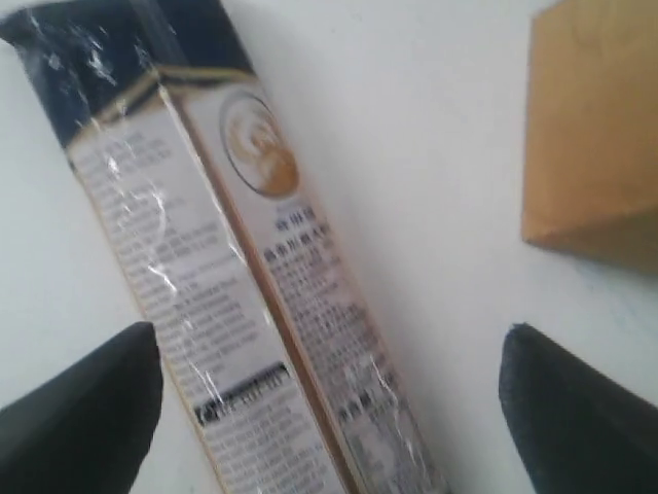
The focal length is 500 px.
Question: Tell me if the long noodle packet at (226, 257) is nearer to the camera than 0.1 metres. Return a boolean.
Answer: False

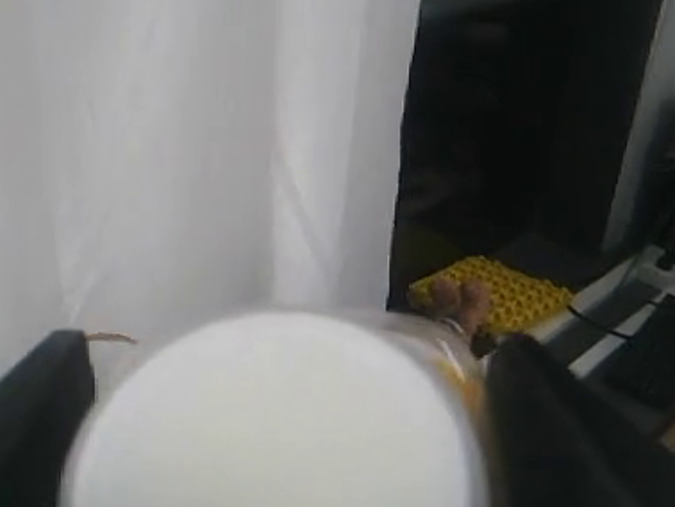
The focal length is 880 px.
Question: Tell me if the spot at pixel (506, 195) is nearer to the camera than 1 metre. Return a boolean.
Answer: False

